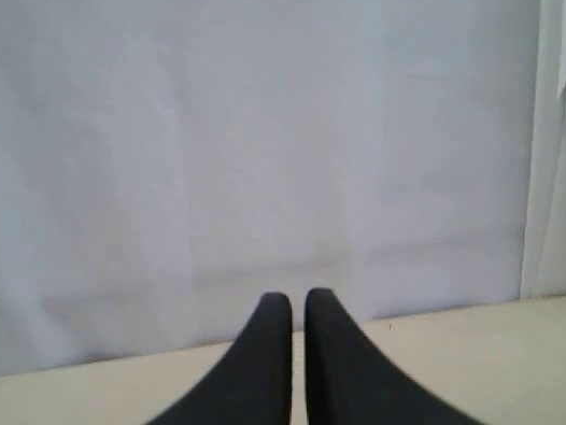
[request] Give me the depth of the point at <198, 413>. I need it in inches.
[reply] Approximately 3 in.
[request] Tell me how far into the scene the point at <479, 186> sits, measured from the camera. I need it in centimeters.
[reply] Approximately 74 cm.
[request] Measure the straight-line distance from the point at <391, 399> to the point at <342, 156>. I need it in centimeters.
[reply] Approximately 66 cm.
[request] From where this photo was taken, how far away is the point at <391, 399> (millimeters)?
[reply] Approximately 72 mm.
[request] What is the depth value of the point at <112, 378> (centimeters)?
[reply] Approximately 74 cm.
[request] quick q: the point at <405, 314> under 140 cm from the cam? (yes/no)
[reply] Yes.
